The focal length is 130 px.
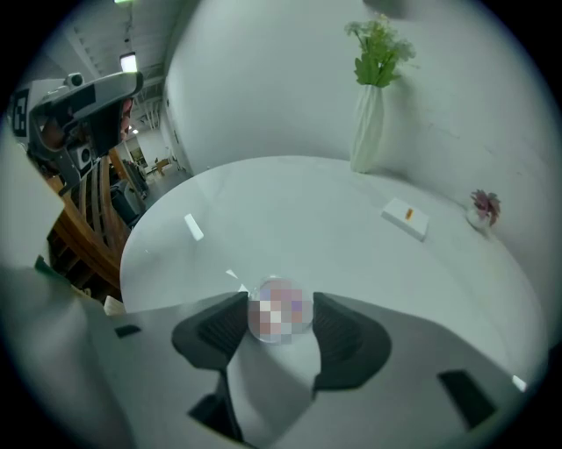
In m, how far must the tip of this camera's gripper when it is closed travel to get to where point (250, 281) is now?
0.029

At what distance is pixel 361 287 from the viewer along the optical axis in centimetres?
10.8

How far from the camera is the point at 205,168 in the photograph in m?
1.607

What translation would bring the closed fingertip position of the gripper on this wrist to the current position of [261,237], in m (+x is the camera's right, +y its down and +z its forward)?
(-0.019, -0.040, 0.058)

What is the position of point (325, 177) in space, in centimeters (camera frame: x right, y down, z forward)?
(9.8, -11.3, 28.4)

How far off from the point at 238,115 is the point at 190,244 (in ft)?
2.751

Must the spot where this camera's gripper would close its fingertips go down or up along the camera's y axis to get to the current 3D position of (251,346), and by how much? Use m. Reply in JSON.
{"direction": "down", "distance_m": 0.040}

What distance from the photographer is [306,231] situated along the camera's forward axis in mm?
166

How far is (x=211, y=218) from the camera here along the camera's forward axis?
0.661 ft

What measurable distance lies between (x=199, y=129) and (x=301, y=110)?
1362 millimetres

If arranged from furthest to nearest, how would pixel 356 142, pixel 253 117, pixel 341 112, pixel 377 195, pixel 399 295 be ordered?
1. pixel 253 117
2. pixel 341 112
3. pixel 356 142
4. pixel 377 195
5. pixel 399 295

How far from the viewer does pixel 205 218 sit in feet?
0.666

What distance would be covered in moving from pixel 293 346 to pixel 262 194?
0.229 meters

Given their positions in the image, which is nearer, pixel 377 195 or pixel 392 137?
pixel 377 195

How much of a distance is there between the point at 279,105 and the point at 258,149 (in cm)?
27.7

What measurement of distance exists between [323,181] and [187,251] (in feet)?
0.899

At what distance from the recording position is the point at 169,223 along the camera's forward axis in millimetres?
205

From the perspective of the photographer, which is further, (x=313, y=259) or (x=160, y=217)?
(x=160, y=217)

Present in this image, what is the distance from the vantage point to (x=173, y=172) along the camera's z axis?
11.298 feet

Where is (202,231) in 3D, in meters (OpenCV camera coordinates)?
(-0.118, 0.007, 0.180)

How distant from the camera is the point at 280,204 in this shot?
0.213 metres

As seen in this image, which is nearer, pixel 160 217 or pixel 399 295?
pixel 399 295

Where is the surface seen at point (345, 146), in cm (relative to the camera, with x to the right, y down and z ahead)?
(20.8, -26.4, 37.3)

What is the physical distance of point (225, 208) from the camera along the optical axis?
22.0cm

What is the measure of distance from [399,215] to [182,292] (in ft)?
0.990

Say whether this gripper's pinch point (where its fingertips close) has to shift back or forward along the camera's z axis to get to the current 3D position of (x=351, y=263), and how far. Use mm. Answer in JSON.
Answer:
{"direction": "forward", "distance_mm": 21}

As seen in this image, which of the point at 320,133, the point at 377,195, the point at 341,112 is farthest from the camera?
the point at 320,133
